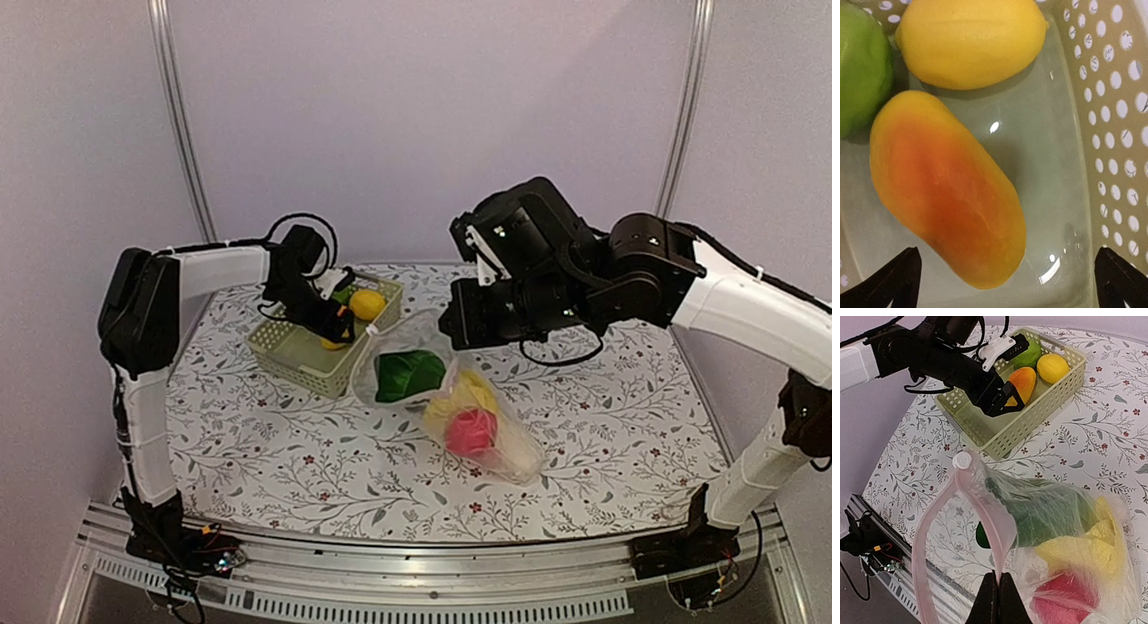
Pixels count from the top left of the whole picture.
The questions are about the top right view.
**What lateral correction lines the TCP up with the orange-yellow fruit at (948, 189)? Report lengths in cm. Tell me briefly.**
Roughly 2.4 centimetres to the left.

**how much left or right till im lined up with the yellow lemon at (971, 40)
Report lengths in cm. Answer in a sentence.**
That's 1.7 centimetres to the left.

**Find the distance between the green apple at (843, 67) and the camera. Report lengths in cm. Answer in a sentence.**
I'd estimate 7.7 centimetres.

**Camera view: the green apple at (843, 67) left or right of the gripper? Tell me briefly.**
Left, no doubt.

